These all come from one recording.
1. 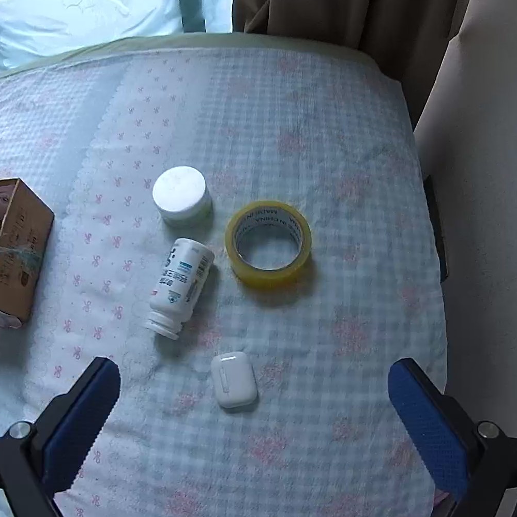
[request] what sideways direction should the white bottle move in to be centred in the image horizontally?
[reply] right
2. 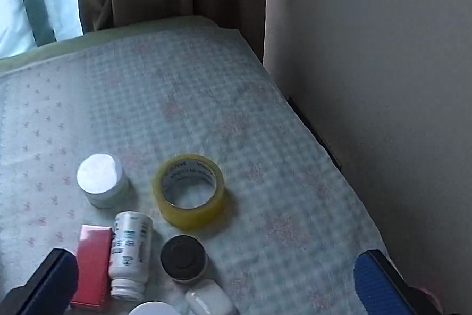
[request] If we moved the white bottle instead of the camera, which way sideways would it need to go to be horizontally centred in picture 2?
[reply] right
